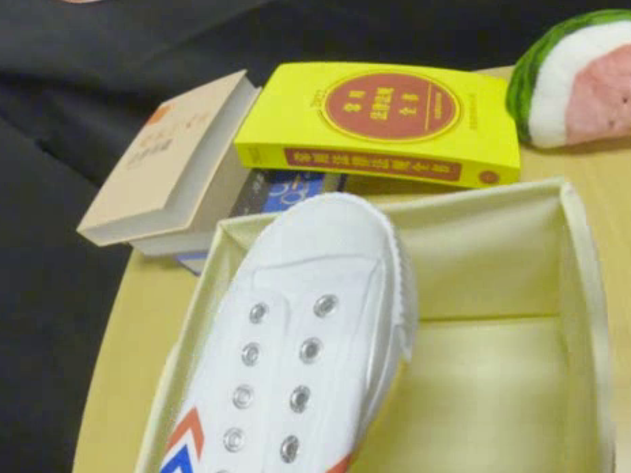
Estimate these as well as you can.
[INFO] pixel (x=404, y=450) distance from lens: 26.5 centimetres
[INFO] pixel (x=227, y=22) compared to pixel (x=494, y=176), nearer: Pixel (x=494, y=176)
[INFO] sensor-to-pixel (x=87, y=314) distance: 78.0 centimetres
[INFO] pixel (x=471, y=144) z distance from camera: 39.0 centimetres
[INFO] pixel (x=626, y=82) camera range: 30.6 centimetres
